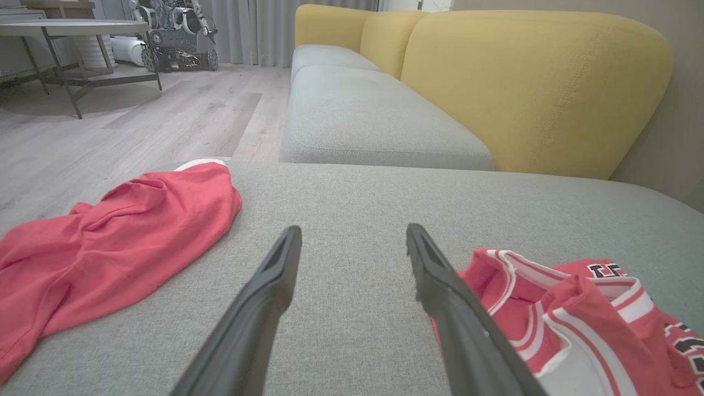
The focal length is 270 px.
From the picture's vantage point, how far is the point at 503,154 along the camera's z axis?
74.2 cm

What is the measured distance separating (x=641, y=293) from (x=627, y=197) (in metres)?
0.434

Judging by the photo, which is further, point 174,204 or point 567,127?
point 567,127

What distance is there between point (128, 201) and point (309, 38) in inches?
112.59

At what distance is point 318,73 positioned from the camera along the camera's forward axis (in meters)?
1.197

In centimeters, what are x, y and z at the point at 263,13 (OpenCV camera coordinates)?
(-104.2, -228.4, 303.8)

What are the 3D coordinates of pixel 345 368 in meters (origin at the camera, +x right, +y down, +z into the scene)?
(-0.006, 0.116, 0.195)

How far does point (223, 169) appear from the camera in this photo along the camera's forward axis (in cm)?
33.2

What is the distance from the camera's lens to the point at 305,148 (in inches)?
24.47

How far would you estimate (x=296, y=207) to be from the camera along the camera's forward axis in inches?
13.39

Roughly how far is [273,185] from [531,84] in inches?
26.80

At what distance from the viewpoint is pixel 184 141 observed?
4.384 ft

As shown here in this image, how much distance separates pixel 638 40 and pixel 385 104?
1.942ft

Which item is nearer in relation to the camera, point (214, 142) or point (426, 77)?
point (426, 77)

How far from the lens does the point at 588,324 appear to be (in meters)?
0.164

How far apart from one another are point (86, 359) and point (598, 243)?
1.749 ft

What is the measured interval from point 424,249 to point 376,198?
283mm

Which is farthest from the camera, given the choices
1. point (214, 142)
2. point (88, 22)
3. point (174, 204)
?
point (88, 22)

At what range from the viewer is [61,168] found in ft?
3.347

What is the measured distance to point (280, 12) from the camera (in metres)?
3.065

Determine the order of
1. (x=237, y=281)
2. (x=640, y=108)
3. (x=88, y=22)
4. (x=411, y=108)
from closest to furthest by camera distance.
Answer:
(x=237, y=281) < (x=640, y=108) < (x=411, y=108) < (x=88, y=22)

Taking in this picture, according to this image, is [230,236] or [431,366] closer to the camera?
[431,366]

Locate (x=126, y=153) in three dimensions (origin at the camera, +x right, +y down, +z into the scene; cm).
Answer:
(-101.8, -25.3, 116.7)
